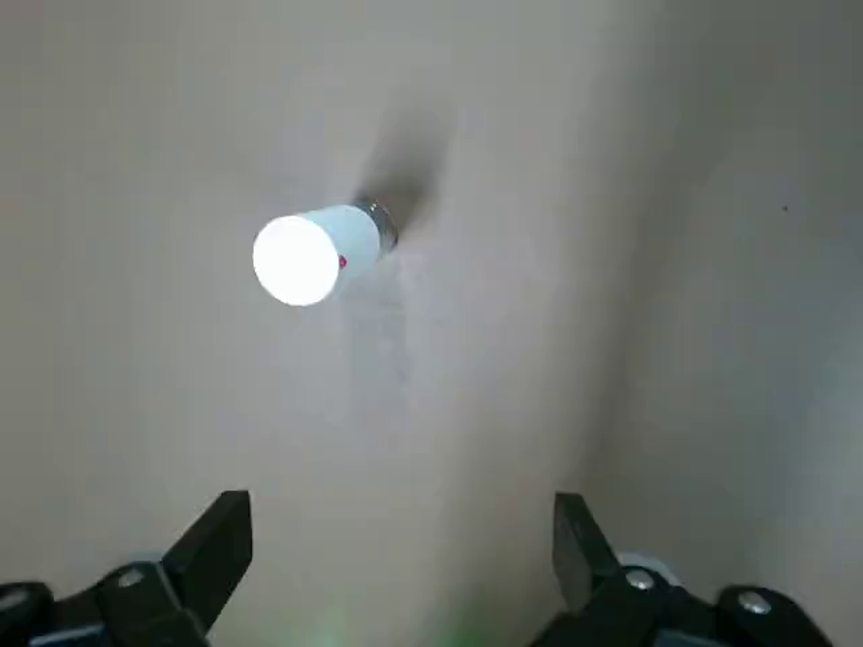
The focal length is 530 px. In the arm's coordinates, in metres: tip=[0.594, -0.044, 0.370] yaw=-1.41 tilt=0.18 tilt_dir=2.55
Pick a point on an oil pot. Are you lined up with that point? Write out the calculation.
Oil pot: at (313, 252)
Where the gripper would land: (478, 286)
Gap right in the image ≈ -0.099 m
Gap up in the image ≈ 0.052 m
Image right, in the arm's axes = (cos(yaw), sin(yaw)) = (cos(-1.41), sin(-1.41)) = (0.160, -0.987)
Image up, in the arm's axes = (-sin(yaw), cos(yaw)) = (0.987, 0.160)
Move = gap right * image right + gap up * image up = -0.099 * (0.160, -0.987) + 0.052 * (0.987, 0.160) = (0.035, 0.106) m
Target = tip + move = (0.594, -0.044) + (0.035, 0.106) = (0.629, 0.062) m
Length of the move = sqrt(0.035^2 + 0.106^2) = 0.112 m
Lined up (within 0.02 m)? 0.112 >= 0.02, so no
